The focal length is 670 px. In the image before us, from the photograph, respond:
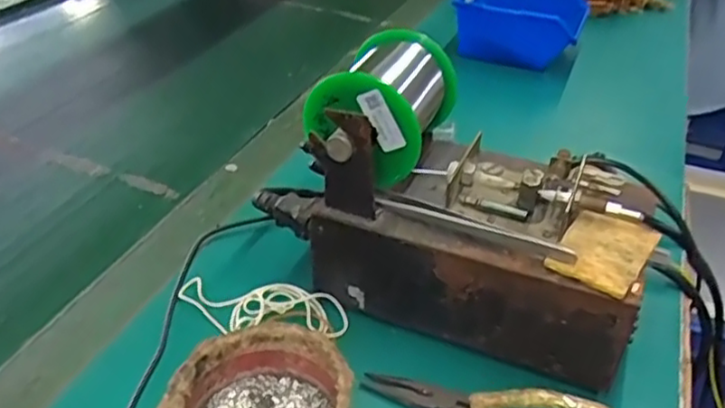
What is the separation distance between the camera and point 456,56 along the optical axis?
73.9cm

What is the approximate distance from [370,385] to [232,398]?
0.238ft

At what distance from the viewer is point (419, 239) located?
1.180 ft

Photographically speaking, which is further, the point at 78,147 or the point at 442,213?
the point at 78,147

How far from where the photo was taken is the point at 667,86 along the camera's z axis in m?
0.751

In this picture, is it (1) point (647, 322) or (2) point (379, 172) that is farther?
(1) point (647, 322)

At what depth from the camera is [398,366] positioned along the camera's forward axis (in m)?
0.402

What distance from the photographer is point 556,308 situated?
34.0 cm

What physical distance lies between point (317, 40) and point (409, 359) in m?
0.556

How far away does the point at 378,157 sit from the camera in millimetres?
377

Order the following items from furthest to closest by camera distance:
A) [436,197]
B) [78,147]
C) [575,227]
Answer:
[78,147] → [436,197] → [575,227]

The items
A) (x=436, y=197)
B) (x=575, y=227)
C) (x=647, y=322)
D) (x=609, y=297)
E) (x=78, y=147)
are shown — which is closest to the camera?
(x=609, y=297)

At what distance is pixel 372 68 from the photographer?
0.434 m

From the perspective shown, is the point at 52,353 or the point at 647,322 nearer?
the point at 52,353

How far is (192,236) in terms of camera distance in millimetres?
460

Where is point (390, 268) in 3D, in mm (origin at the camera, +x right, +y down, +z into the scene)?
(16, 36, 375)

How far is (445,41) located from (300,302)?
0.427 meters

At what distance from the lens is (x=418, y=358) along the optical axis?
0.398 m

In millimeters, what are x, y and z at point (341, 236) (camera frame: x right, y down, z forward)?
(-12, 19, 377)

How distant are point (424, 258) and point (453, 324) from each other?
4.7 cm

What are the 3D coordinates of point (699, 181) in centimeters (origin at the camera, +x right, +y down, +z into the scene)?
(63.5, -4.2, 126.4)

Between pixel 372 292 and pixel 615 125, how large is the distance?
22.50 inches

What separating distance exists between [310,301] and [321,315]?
12 mm
